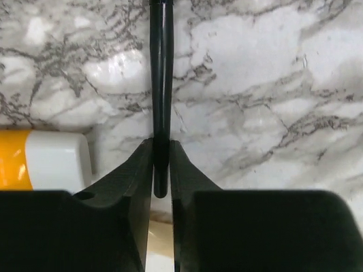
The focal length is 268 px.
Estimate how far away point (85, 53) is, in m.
0.140
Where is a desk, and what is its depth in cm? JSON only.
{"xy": [281, 48], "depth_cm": 14.1}
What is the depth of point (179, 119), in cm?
15.0
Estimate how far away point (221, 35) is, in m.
0.139
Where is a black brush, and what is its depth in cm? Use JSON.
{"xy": [161, 48], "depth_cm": 12.6}
